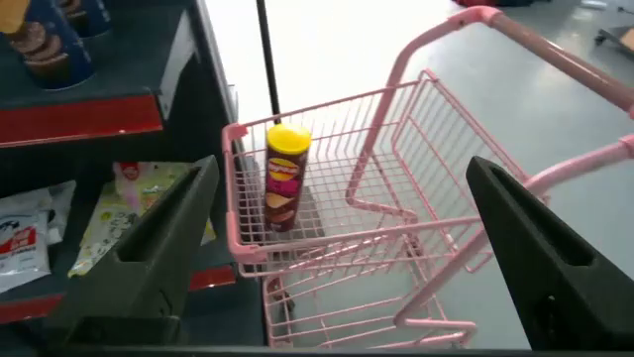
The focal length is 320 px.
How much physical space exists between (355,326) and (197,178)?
1058 millimetres

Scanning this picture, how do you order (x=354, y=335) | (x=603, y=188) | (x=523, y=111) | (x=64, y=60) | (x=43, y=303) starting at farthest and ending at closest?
(x=523, y=111) > (x=603, y=188) > (x=354, y=335) > (x=43, y=303) > (x=64, y=60)

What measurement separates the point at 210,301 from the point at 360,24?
2.498 m

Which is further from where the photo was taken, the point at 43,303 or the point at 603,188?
the point at 603,188

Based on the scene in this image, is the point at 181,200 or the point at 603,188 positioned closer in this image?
the point at 181,200

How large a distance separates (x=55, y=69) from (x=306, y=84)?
1947mm

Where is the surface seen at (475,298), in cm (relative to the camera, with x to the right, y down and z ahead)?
(57.1, 43.2, 116.5)

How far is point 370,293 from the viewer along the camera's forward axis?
115.7 cm

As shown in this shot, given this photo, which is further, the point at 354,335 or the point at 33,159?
the point at 354,335

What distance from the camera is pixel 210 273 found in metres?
0.687

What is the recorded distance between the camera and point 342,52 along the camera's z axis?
8.179 feet

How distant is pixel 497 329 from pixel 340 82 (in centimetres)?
167.7

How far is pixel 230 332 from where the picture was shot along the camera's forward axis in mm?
959

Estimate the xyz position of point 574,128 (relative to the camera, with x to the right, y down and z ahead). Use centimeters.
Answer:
(148.8, -27.0, 188.9)

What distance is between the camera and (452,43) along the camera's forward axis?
8.329ft

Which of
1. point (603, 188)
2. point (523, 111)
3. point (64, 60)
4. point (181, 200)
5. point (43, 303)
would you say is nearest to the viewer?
point (181, 200)

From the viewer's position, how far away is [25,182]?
81.1 cm

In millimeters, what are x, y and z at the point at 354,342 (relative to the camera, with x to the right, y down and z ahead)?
(126, 506, 1008)

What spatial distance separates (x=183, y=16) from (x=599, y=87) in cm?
63.9

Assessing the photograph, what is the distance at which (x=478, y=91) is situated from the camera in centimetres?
212.3

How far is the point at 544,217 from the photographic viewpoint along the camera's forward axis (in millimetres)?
89

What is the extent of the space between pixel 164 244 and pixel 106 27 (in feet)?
1.799

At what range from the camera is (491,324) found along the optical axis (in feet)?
3.628
